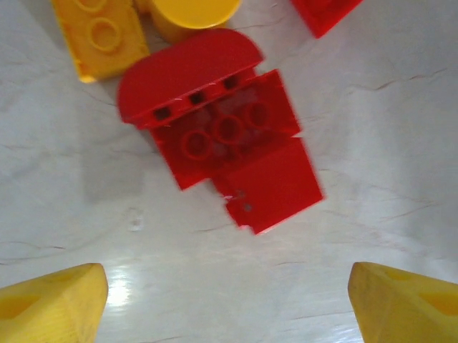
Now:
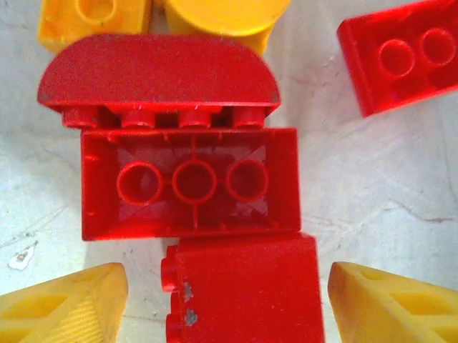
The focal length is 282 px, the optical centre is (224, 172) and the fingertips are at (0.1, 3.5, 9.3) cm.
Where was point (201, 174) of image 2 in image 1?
[229, 123]
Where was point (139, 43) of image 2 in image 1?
[165, 56]
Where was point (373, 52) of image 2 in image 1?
out of view
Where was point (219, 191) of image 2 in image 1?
[243, 129]
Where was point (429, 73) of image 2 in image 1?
out of view
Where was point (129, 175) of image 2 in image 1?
[188, 142]
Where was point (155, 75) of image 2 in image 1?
[184, 73]
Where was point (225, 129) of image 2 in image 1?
[235, 88]
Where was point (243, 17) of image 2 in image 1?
[218, 9]
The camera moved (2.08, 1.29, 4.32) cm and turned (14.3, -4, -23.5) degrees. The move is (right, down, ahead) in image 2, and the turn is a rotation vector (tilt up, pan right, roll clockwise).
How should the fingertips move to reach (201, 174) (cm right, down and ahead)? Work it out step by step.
In image 1: (229, 123)
Lens distortion: small
Without the rotation = (229, 123) rotated by (-14.3, 4, 23.5) degrees = (253, 202)
Disparity in x = 253 − 201 = 52 px
Pixels from centre = 253 − 224 = 29 px
Depth = (focal length × move right − pixels from centre × move ahead) / disparity = (282 × 2.08 − 29 × 4.32) / 52 = (586.56 − 125.28) / 52 = 461.28 / 52 = 8.9 cm
Right of the camera = (x − centre x) × depth / focal length = (201 − 224) × 8.9 / 282 = -0.7 cm
Down from the camera = (y − centre y) × depth / focal length = (174 − 172) × 8.9 / 282 = 0.1 cm
From the fingertips = (right, down, depth) − fingertips = (-0.7, 0.1, 8.9) − (0.1, 3.5, 9.3) = (-0.8, -3.4, -0.4) cm
Is that point where the fingertips would close? no
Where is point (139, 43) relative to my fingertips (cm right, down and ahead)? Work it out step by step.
In image 1: (165, 56)
Lens distortion: small
Without the rotation = (165, 56) rotated by (-14.3, 4, 23.5) degrees = (222, 122)
Disparity in x = 222 − 139 = 83 px
Pixels from centre = 222 − 224 = -2 px
Depth = (focal length × move right − pixels from centre × move ahead) / disparity = (282 × 2.08 − (-2) × 4.32) / 83 = (586.56 − (-8.64)) / 83 = 595.2 / 83 = 7.2 cm
Right of the camera = (x − centre x) × depth / focal length = (139 − 224) × 7.2 / 282 = -2.2 cm
Down from the camera = (y − centre y) × depth / focal length = (43 − 172) × 7.2 / 282 = -3.3 cm
From the fingertips = (right, down, depth) − fingertips = (-2.2, -3.3, 7.2) − (0.1, 3.5, 9.3) = (-2.3, -6.8, -2.1) cm
Is that point where the fingertips would close? no
